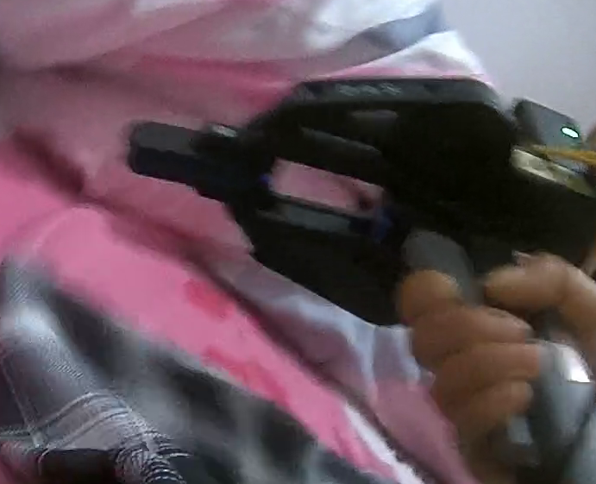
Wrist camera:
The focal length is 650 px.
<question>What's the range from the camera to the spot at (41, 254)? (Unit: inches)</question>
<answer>12.7 inches</answer>
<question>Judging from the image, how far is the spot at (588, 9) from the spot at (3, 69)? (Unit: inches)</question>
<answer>115.5 inches</answer>
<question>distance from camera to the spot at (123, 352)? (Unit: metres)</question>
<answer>0.262 metres</answer>
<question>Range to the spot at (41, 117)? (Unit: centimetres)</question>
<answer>42.4 centimetres</answer>
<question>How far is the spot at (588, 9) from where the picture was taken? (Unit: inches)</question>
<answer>106.1 inches</answer>
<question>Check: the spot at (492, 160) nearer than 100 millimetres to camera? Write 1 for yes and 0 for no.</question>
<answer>0</answer>
